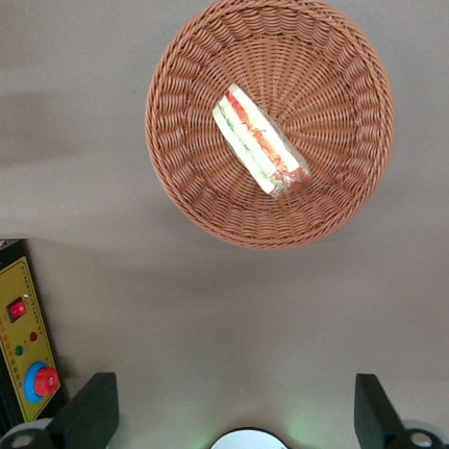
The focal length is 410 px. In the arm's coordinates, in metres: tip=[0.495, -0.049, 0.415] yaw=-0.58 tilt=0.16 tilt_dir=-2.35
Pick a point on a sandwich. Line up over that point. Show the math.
Sandwich: at (260, 143)
Going straight down, the gripper lands at: (267, 194)
Error right in the picture ≈ -0.004 m
Error up in the picture ≈ 0.072 m
Picture right, in the arm's axes = (cos(yaw), sin(yaw)) = (cos(-0.58), sin(-0.58)) = (0.836, -0.548)
Picture up, in the arm's axes = (-sin(yaw), cos(yaw)) = (0.548, 0.836)
Move = error right × picture right + error up × picture up = -0.004 × (0.836, -0.548) + 0.072 × (0.548, 0.836) = (0.036, 0.062) m
New position = tip + move = (0.495, -0.049) + (0.036, 0.062) = (0.531, 0.013) m
Distance to move = √(0.036² + 0.062²) = 0.072 m
Lined up to begin with (within 0.02 m)? 0.072 ≥ 0.02, so no
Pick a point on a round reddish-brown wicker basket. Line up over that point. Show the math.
Round reddish-brown wicker basket: at (189, 177)
Going straight down, the gripper lands at: (267, 194)
Error right in the picture ≈ -0.102 m
Error up in the picture ≈ 0.025 m
Picture right, in the arm's axes = (cos(yaw), sin(yaw)) = (cos(-0.58), sin(-0.58)) = (0.836, -0.548)
Picture up, in the arm's axes = (-sin(yaw), cos(yaw)) = (0.548, 0.836)
Move = error right × picture right + error up × picture up = -0.102 × (0.836, -0.548) + 0.025 × (0.548, 0.836) = (-0.072, 0.077) m
New position = tip + move = (0.495, -0.049) + (-0.072, 0.077) = (0.423, 0.028) m
Distance to move = √((-0.072)² + 0.077²) = 0.105 m
Lined up to begin with (within 0.02 m)? 0.105 ≥ 0.02, so no
